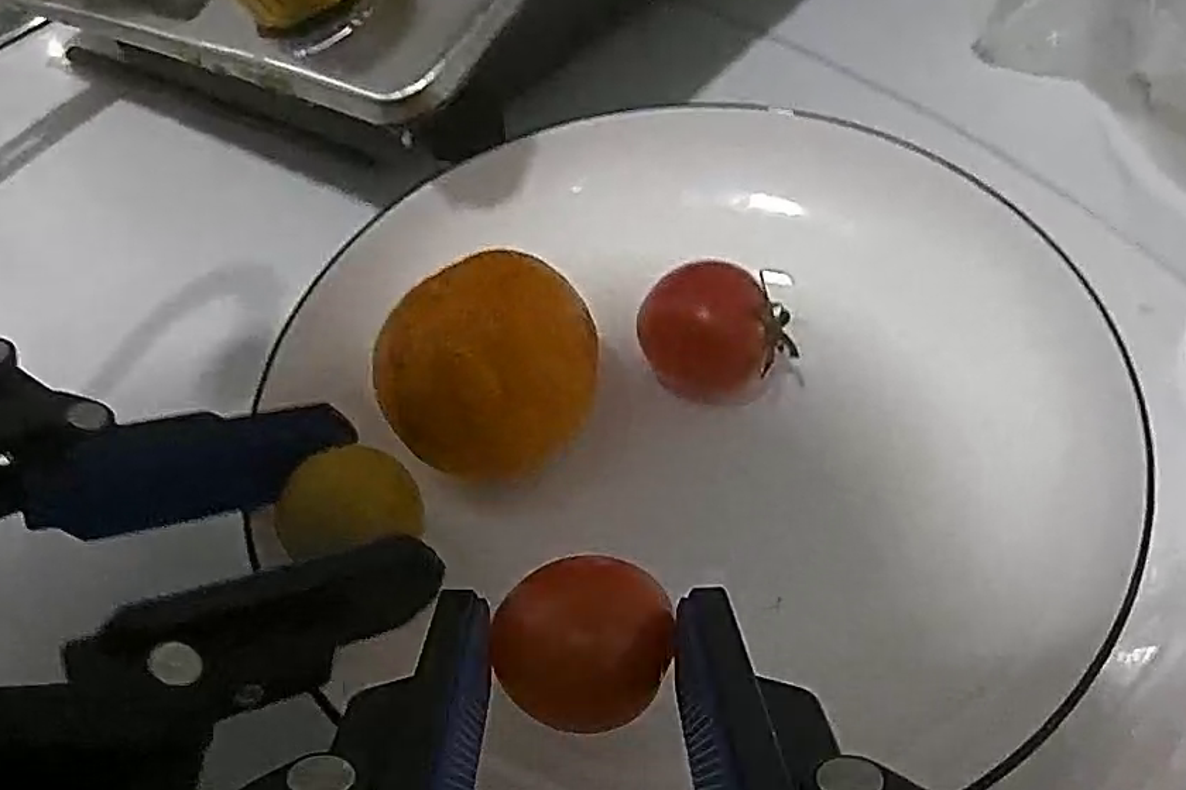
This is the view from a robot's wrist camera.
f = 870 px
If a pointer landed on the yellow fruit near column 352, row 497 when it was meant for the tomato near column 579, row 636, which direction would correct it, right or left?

right

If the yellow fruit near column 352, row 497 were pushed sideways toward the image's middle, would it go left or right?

right

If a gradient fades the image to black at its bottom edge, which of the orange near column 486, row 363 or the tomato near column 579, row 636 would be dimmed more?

the tomato

